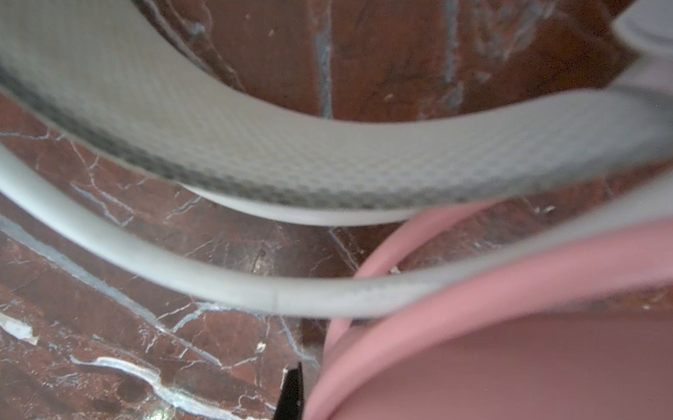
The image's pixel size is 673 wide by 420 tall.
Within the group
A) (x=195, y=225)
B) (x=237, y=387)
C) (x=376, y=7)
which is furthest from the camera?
(x=237, y=387)

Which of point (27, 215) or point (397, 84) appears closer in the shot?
point (397, 84)

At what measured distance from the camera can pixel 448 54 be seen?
0.245 feet

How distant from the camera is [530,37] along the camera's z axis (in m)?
0.073

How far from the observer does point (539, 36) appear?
0.072 metres

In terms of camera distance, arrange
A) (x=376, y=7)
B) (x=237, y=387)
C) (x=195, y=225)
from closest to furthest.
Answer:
(x=376, y=7)
(x=195, y=225)
(x=237, y=387)

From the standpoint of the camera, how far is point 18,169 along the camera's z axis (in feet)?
0.178

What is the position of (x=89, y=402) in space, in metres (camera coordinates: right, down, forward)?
(-0.123, 0.090, 0.129)

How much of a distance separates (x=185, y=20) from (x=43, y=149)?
68 mm

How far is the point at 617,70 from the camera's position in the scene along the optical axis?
73mm

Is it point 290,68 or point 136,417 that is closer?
point 290,68

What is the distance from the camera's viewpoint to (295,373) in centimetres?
8.6

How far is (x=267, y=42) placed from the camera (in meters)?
0.077

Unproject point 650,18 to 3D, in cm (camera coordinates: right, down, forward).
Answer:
(6.5, -3.7, 7.0)

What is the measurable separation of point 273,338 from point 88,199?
8.2 cm

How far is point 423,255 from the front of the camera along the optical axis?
0.090 metres

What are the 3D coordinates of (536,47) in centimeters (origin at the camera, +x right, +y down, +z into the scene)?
(4.5, -3.5, 7.3)

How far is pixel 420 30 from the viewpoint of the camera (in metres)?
0.074

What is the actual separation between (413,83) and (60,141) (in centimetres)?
11.4

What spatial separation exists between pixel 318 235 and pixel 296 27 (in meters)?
0.054

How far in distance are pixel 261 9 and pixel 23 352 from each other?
0.595ft

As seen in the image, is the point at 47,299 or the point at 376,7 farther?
the point at 47,299
